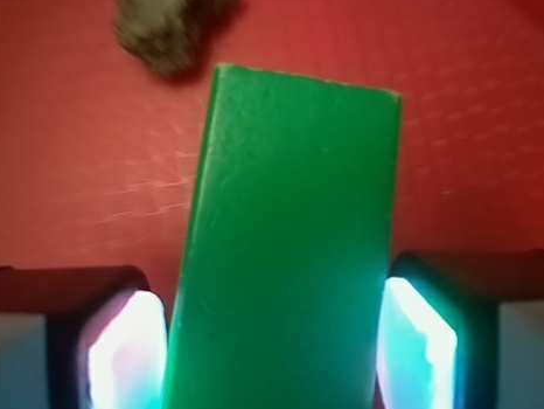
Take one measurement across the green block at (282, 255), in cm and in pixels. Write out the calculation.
Real span ≈ 3.9 cm
Edge pixels: (185, 243), (388, 268)
Span in the image = √((388 − 185)² + (268 − 243)²) = 205 px
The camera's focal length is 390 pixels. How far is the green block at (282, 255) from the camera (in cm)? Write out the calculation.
Distance = focal length × real span ÷ span in the image = 390 × 3.9 ÷ 205 = 7.4 cm
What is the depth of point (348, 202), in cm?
7.4
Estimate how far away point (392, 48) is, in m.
0.138
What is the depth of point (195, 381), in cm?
7.0
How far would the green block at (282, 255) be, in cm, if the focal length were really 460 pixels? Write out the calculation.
Distance = focal length × real span ÷ span in the image = 460 × 3.9 ÷ 205 = 8.8 cm
